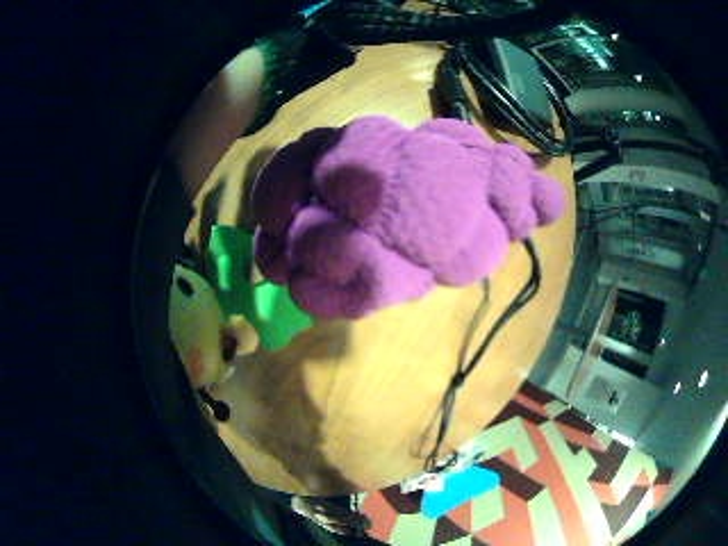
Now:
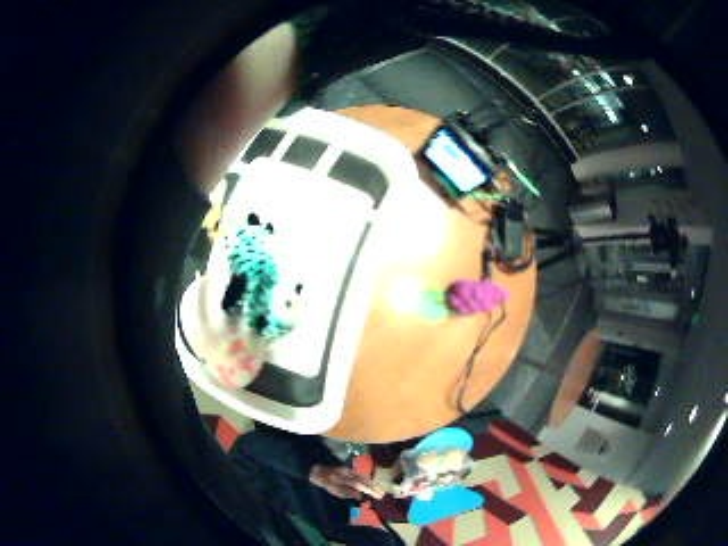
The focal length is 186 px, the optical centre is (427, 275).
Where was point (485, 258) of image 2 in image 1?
[457, 115]
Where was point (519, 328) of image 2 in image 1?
[555, 298]
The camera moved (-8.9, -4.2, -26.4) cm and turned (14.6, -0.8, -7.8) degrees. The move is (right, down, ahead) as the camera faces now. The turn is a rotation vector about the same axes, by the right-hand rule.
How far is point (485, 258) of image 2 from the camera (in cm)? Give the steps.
Same point in image 1: (457, 115)
Lens distortion: too large to triangulate
Estimated depth: about 38.2 cm
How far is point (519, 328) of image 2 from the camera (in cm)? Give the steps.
Same point in image 1: (555, 298)
Lens distortion: too large to triangulate
Estimated depth: about 44.7 cm
